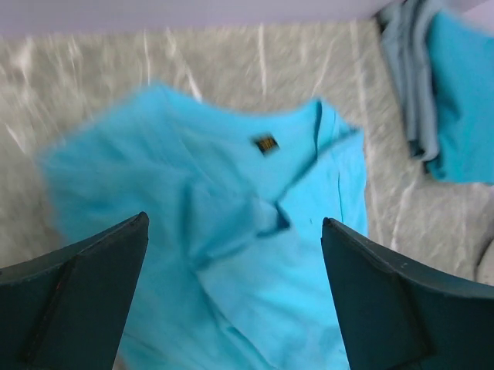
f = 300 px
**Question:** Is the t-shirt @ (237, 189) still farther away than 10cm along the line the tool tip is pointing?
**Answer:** No

